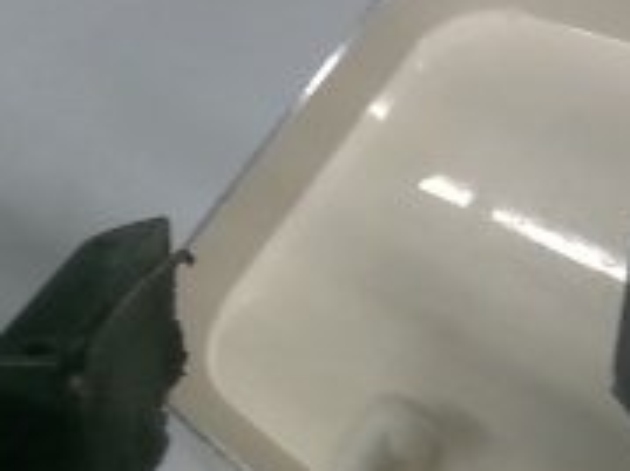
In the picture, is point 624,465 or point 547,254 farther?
point 547,254

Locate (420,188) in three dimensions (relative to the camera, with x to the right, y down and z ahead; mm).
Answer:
(28, -13, 203)

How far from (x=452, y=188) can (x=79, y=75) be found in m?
0.161

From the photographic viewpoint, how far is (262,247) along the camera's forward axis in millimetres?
212

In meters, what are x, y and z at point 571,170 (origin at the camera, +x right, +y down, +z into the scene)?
(0.063, -0.016, 0.187)

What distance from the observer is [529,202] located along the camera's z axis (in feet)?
0.616

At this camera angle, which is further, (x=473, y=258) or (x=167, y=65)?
(x=167, y=65)

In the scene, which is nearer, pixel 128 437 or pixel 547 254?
pixel 128 437

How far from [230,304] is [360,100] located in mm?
69

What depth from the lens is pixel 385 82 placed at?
8.75 inches

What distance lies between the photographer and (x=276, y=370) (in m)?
0.193

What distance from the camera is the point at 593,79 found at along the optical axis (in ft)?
0.645

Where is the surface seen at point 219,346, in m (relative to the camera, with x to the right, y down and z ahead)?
(-0.025, 0.029, 0.204)

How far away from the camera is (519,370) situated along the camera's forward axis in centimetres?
16.9

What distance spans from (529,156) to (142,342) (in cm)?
13.4

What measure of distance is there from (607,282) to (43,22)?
0.251 m

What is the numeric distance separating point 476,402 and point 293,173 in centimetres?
8.1

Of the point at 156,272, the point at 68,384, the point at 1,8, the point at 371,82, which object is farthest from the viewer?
the point at 1,8

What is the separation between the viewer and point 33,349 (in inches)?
2.79

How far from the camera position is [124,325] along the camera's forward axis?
0.266 feet

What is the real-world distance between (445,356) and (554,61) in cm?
8.6

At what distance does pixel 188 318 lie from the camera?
202 millimetres

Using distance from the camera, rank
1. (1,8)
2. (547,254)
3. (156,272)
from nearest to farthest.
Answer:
1. (156,272)
2. (547,254)
3. (1,8)
